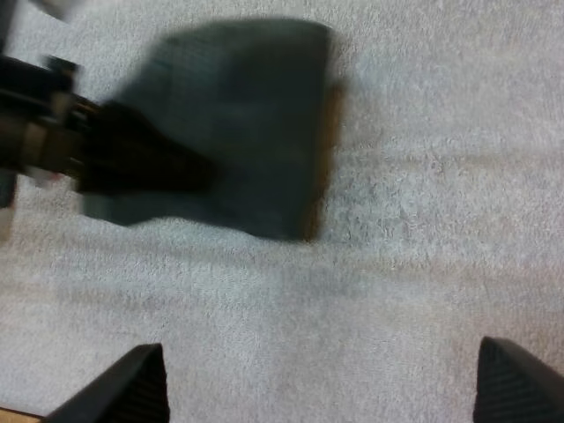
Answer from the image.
Q1. I'd like the distance from the camera to pixel (372,352). In millimetres, please.
A1. Depth: 350 mm.

Q2. Pick the nearer of pixel (122,89) and pixel (359,286).
A2. Closer: pixel (359,286)

Q3. Is pixel (39,46) in front of pixel (217,134), as seen from the camera?
A3. No.

Q4. For this image, determine the depth of pixel (30,368). In millimetres, please.
A4. I'd say 486 mm.

